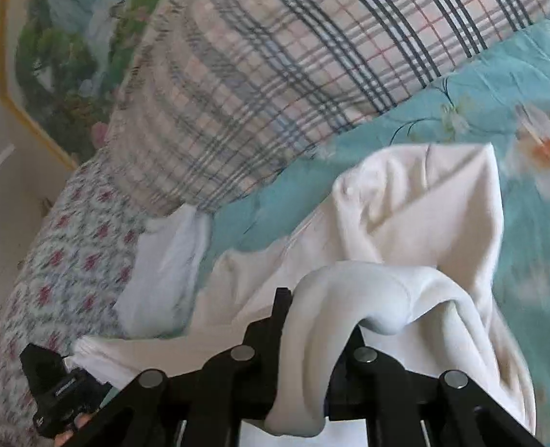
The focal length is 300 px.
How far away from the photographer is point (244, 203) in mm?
626

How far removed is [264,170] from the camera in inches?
22.16

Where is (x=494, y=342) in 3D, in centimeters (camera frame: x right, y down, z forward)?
(14.5, 8.2, 14.7)

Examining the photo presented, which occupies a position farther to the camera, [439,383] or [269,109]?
[269,109]

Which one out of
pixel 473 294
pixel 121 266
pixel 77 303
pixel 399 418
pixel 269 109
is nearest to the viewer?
pixel 399 418

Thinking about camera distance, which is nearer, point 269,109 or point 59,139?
point 269,109

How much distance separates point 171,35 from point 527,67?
54.5cm

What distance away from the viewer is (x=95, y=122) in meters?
1.022

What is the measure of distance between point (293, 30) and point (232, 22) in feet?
0.311

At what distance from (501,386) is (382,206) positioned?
0.724 feet

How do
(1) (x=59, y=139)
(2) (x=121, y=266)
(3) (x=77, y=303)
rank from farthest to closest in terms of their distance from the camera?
(1) (x=59, y=139), (2) (x=121, y=266), (3) (x=77, y=303)

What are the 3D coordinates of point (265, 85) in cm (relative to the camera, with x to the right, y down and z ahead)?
(-1.8, -20.7, 41.2)

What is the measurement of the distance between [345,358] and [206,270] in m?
0.584

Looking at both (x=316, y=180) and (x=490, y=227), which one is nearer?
(x=490, y=227)

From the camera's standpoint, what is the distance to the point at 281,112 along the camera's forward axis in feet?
1.454

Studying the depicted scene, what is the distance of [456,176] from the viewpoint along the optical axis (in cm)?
24.3

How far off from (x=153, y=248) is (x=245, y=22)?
650mm

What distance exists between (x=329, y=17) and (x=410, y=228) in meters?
0.285

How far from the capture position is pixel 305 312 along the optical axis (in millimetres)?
90

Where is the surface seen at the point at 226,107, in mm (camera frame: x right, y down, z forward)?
(-84, -193, 466)

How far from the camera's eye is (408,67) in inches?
12.64

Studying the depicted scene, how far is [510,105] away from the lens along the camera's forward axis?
0.712ft

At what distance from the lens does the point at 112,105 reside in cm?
91.2
